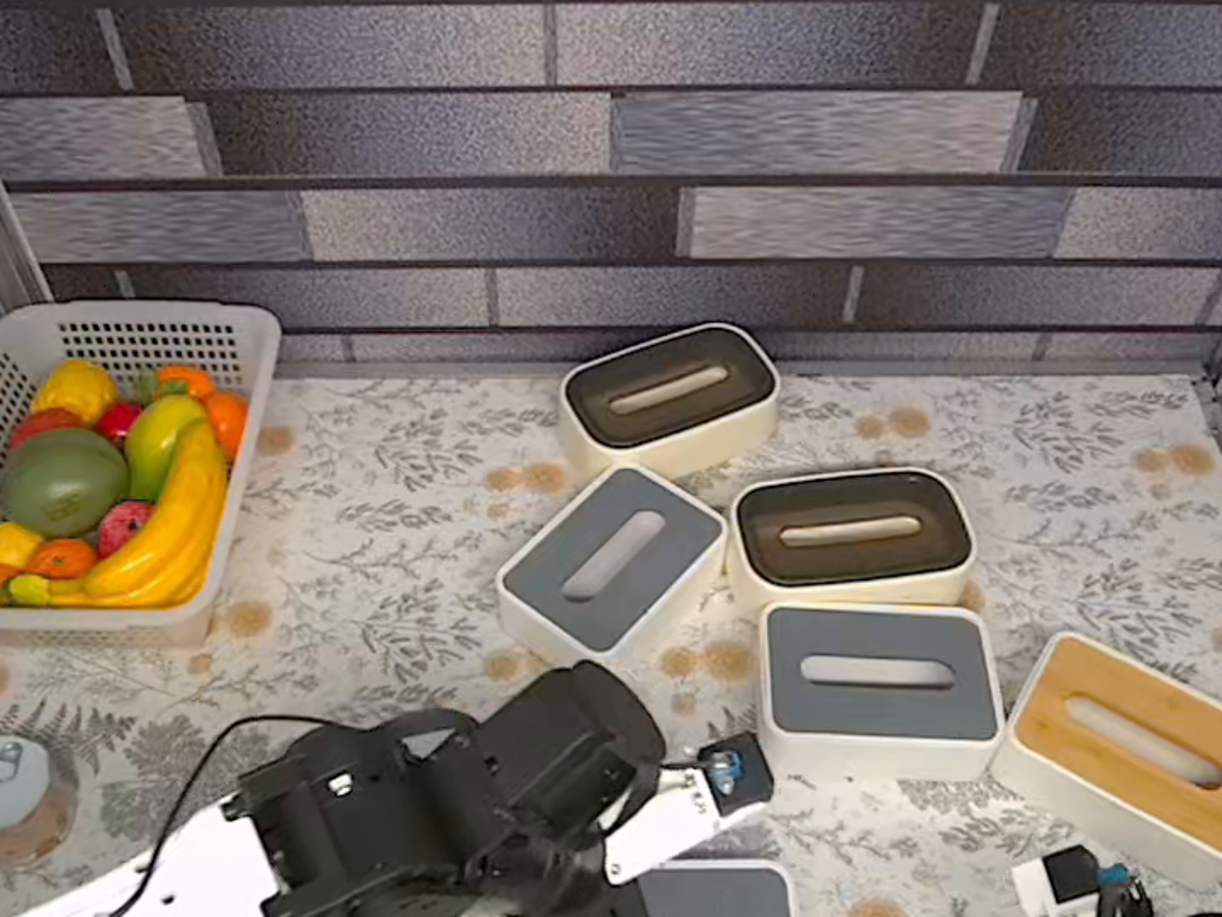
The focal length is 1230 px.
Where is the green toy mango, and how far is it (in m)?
(63, 481), 1.030 m
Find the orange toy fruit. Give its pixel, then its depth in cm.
(226, 413), 111.2 cm
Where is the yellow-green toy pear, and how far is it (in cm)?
(156, 425), 107.6 cm
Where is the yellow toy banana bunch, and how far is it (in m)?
(162, 566), 0.976 m
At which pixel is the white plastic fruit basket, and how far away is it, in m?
(80, 478), 1.041 m
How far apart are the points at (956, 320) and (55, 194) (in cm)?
87.2
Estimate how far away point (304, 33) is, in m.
1.00
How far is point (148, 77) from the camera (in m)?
1.02
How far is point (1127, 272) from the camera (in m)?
1.19
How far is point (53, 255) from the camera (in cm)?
116.1
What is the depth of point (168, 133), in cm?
107.2
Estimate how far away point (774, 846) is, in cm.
92.4
